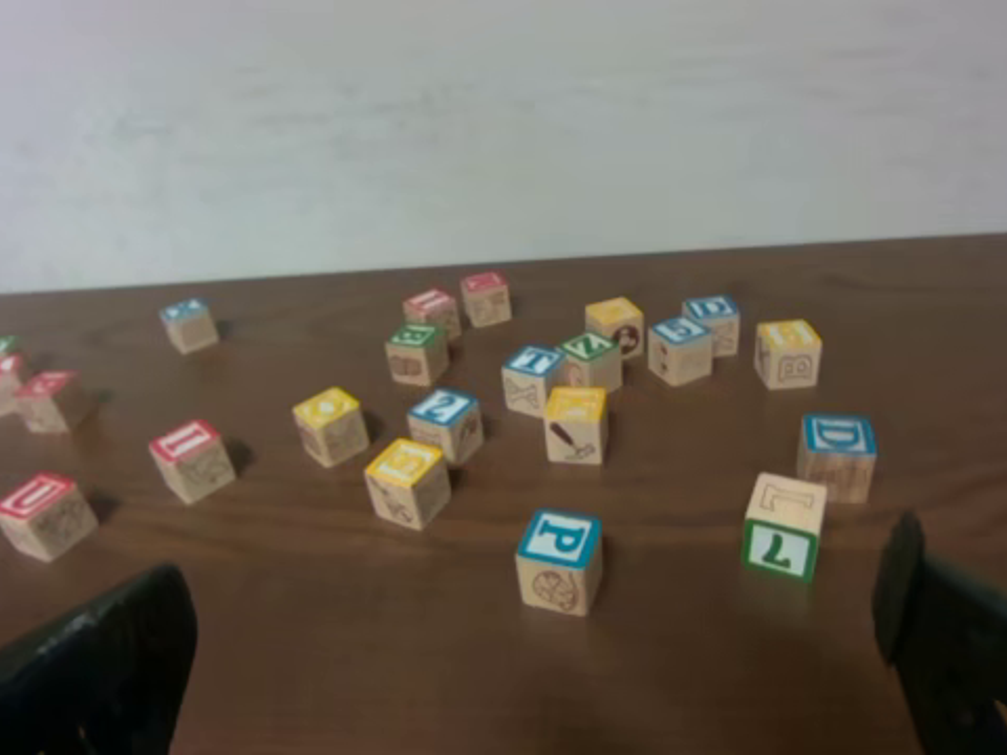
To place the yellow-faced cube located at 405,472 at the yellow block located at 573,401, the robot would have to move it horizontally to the right in the image.
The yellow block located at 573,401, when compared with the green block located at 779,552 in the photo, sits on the left.
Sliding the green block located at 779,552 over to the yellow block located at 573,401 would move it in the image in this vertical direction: up.
